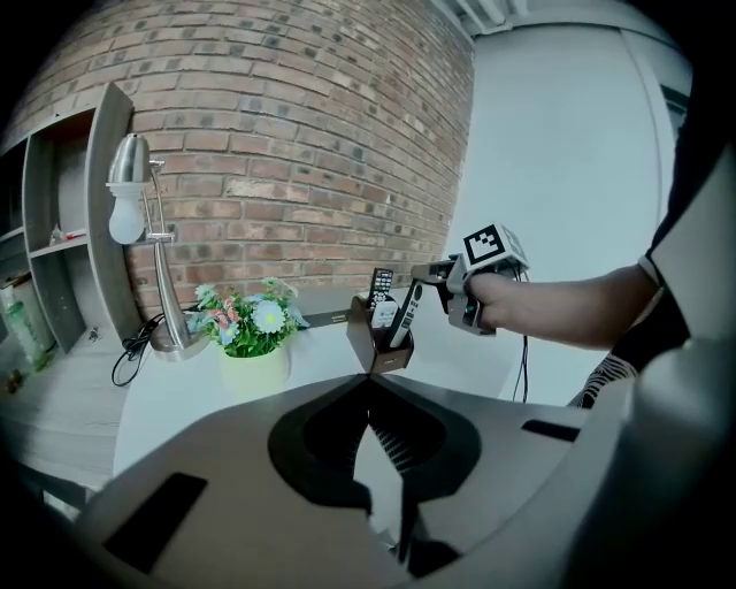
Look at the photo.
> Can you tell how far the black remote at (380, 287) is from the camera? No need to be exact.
412 millimeters
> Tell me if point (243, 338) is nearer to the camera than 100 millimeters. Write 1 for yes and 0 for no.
0
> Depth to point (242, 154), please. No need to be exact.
323 millimeters
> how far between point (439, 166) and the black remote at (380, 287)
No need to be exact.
767 millimeters
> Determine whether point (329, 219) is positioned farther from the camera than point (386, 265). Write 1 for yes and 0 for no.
0
